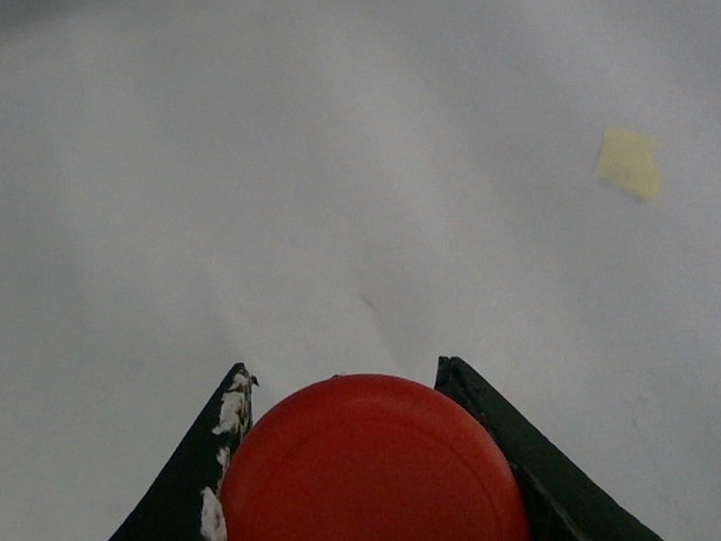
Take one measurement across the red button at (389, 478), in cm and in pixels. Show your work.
True size: about 3.4 cm
Opposite edges: (226, 478), (513, 478)
Size in the image = 513 - 226 = 287 px
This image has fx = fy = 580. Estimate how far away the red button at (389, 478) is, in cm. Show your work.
Depth = focal length * true size / size in the image = 580 * 3.4 / 287 = 6.9 cm
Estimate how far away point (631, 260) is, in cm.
21.3
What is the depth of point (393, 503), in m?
0.065
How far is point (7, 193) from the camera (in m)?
0.249
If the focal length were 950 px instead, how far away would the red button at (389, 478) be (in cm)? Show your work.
Depth = focal length * true size / size in the image = 950 * 3.4 / 287 = 11.3 cm
